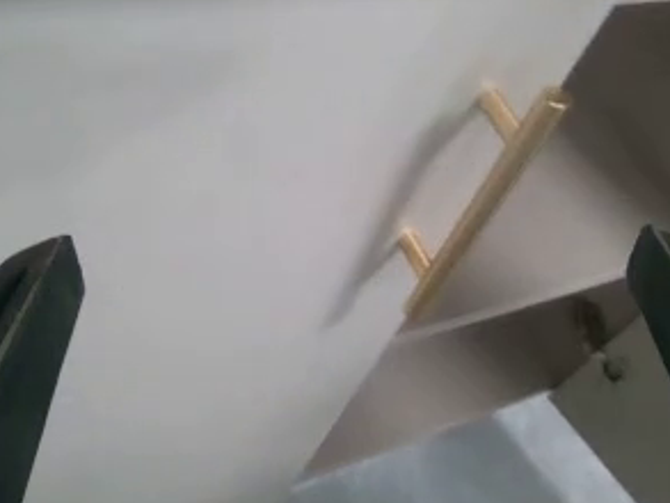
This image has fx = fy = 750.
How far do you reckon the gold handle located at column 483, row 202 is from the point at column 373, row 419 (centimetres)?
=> 48.9
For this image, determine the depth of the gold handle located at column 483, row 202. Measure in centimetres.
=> 29.3
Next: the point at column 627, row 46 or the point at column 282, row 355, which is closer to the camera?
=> point at column 282, row 355
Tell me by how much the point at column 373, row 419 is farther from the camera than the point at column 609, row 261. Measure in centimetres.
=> 13.7
